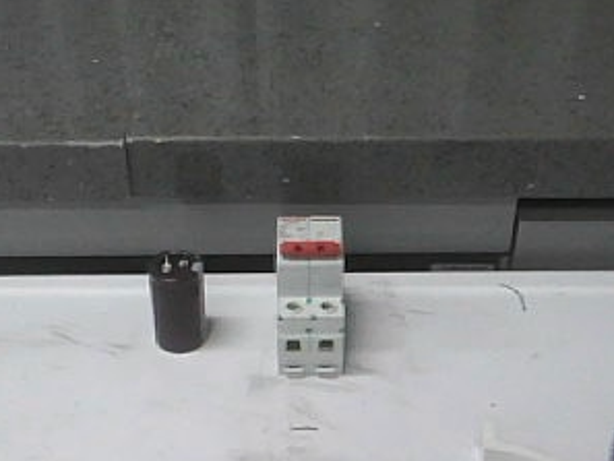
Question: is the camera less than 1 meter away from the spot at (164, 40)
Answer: yes

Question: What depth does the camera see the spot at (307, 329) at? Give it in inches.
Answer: 20.7 inches

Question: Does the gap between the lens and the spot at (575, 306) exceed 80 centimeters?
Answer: no

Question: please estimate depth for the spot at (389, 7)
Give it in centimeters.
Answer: 72.7 centimeters

